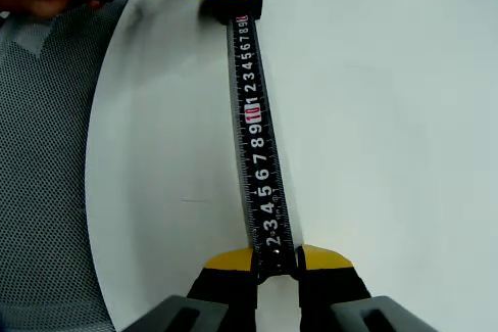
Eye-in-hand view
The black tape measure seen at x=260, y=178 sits 12.1 centimeters from the camera.
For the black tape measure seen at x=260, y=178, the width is 2.2 centimeters.
